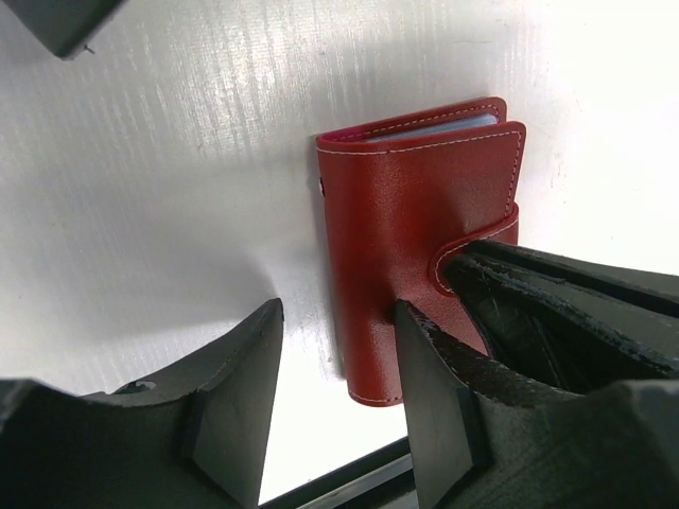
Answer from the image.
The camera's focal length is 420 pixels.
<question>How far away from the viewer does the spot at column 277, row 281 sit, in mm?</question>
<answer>150 mm.</answer>
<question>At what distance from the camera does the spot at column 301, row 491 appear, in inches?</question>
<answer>7.8 in.</answer>
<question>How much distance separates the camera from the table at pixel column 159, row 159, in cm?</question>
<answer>11.9 cm.</answer>
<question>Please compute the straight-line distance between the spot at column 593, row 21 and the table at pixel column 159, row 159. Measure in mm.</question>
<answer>170 mm.</answer>
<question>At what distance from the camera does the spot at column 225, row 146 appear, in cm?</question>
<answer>12.5 cm.</answer>
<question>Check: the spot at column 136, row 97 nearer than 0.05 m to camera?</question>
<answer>No.</answer>
